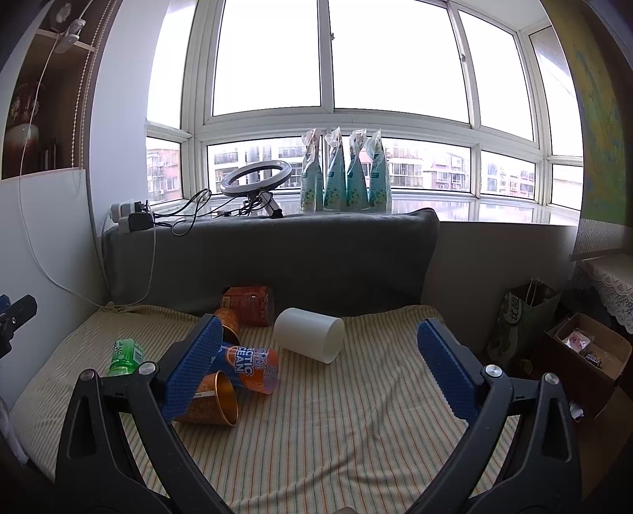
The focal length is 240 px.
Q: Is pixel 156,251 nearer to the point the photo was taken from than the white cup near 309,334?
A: No
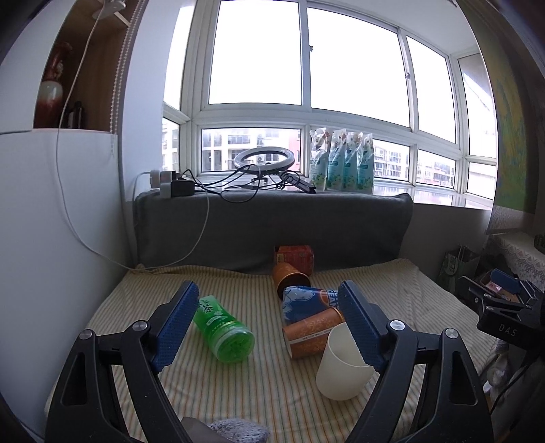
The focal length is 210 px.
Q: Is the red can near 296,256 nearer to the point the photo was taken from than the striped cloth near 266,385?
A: No
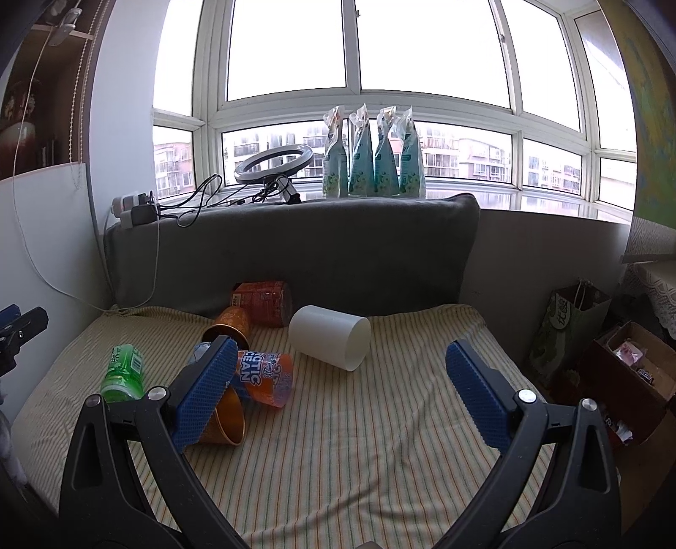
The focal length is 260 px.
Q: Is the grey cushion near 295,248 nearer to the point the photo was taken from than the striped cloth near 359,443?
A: No
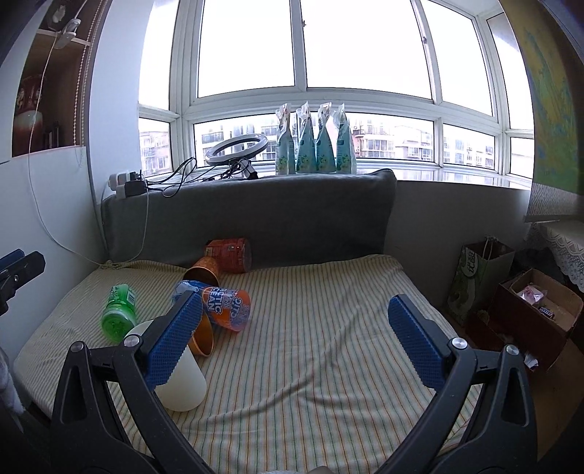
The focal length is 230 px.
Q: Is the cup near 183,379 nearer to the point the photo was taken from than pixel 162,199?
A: Yes
